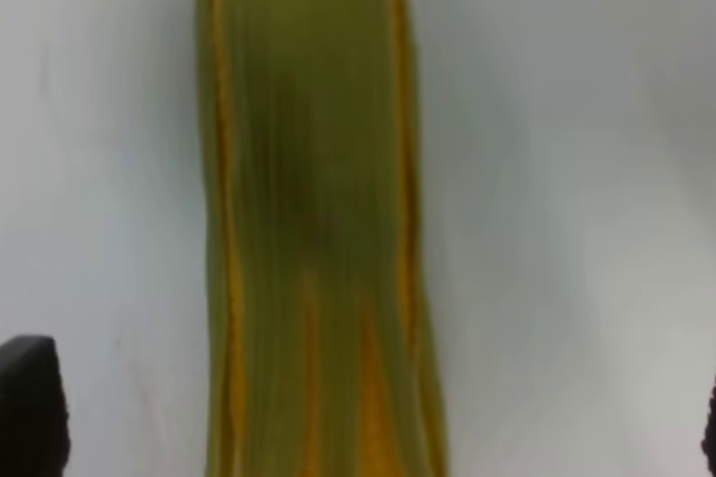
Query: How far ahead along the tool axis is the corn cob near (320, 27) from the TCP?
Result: Still 6.2 cm.
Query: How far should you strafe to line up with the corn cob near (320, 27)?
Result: Roughly 1.2 cm left.
